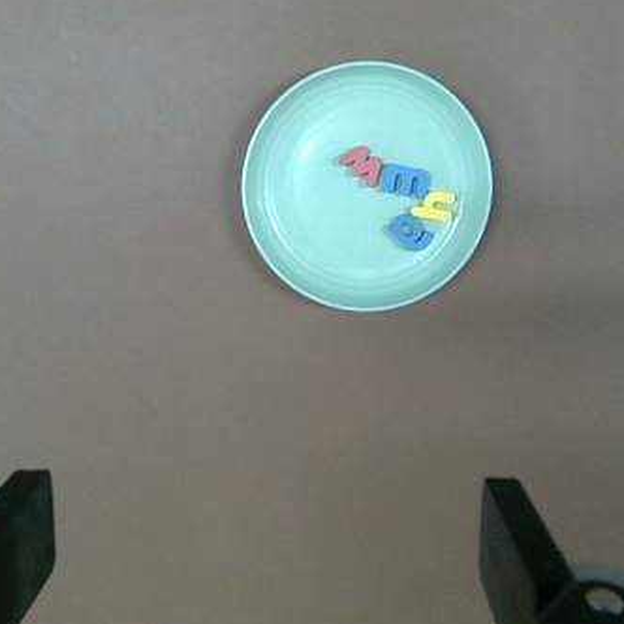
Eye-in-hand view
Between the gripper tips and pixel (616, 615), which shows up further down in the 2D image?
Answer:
pixel (616, 615)
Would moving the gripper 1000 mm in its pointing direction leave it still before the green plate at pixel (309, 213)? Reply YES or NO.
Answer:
NO
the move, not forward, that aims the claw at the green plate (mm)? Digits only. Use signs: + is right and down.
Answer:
5, -45
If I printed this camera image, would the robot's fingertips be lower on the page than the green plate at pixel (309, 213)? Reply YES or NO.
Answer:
YES
